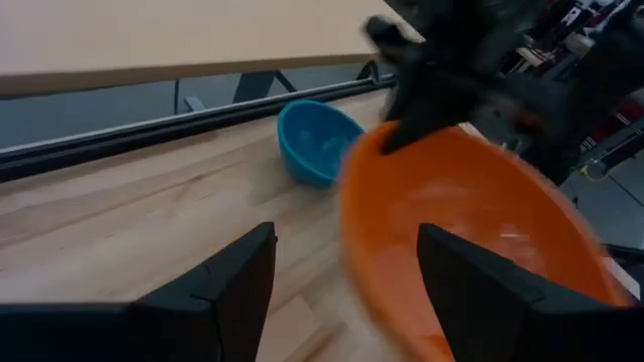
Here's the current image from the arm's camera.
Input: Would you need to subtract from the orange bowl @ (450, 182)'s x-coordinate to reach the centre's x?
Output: yes
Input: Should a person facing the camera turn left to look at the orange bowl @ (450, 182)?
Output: yes
